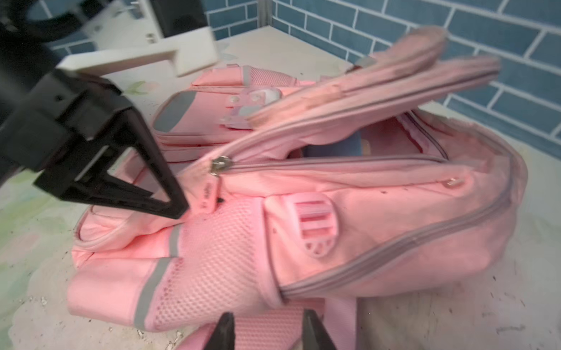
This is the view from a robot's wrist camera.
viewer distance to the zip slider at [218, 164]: 17 centimeters
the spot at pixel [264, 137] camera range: 16 centimeters
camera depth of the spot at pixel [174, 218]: 17 centimeters
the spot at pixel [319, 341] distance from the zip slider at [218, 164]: 12 centimeters
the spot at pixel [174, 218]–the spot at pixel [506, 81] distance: 54 centimeters
